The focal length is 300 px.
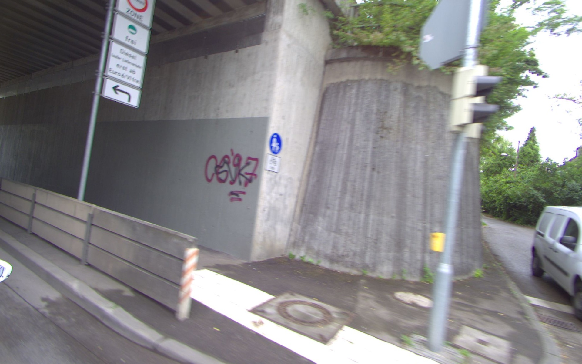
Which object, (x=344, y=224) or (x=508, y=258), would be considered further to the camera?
(x=508, y=258)

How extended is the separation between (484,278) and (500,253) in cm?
483

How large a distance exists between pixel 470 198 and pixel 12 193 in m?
9.54

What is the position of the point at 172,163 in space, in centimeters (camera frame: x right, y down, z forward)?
(-281, -61, 704)

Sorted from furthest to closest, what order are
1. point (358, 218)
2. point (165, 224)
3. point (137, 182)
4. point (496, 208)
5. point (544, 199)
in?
point (496, 208), point (544, 199), point (137, 182), point (165, 224), point (358, 218)

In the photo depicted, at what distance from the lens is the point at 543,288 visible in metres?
6.62

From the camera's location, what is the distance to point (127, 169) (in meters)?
8.09

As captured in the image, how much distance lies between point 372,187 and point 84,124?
31.1 ft

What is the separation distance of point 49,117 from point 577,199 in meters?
30.6

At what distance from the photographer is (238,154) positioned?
5879mm

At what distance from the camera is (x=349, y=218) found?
5.95 meters

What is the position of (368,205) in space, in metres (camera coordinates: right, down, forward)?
(1.50, 0.29, 5.91)

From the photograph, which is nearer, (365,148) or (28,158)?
(365,148)

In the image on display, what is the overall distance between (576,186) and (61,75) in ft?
98.0

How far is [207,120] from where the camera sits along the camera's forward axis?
6.47 m

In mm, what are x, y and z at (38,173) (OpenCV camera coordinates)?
(-9805, -616, 11564)

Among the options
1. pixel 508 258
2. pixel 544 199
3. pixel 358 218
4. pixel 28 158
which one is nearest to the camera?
pixel 358 218

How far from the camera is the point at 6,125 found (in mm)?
14589

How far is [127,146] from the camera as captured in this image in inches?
323

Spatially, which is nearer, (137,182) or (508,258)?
(137,182)

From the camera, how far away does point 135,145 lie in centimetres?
801

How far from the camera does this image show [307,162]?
261 inches

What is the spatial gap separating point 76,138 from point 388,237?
10363mm
